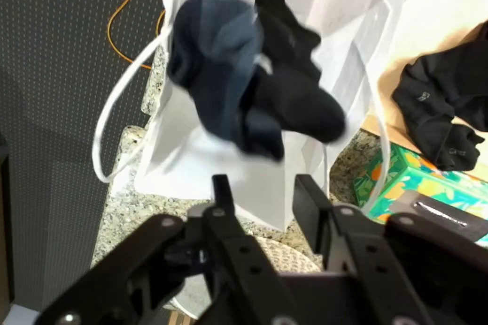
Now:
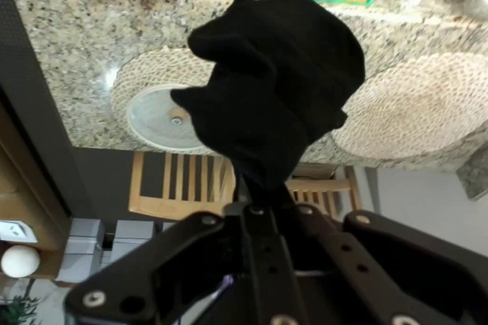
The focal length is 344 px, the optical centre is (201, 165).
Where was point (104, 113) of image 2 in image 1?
hidden
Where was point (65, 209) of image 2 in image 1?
[11, 294]
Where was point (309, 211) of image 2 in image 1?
on the gripper
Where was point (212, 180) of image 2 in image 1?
out of view
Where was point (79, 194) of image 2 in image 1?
[33, 281]
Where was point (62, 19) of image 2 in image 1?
hidden
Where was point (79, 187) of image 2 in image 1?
[37, 275]
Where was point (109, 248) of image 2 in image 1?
out of view
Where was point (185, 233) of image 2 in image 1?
on the gripper
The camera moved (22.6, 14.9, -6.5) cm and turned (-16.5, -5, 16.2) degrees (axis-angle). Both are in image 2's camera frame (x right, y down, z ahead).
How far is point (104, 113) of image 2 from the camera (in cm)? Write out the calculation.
Match in image 1: hidden, so can't triangulate
Depth by eye ≈ 88.5 cm
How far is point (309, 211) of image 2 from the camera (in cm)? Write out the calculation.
Match in image 1: it moves with the camera, so can't triangulate
Depth by eye ≈ 12.9 cm
